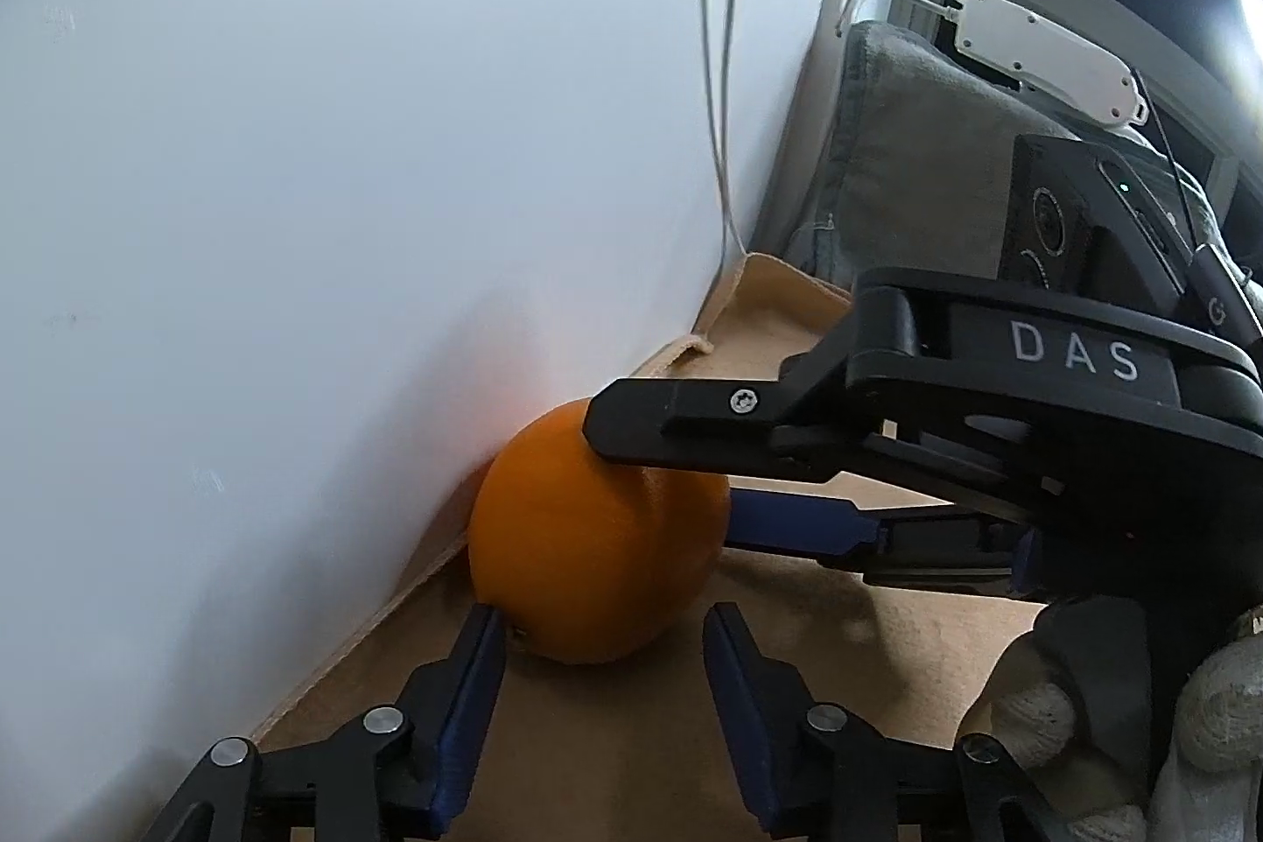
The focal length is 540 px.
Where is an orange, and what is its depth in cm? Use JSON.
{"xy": [589, 553], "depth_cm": 11.3}
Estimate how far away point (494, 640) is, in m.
0.11
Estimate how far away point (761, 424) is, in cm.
9.0
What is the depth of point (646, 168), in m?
0.14
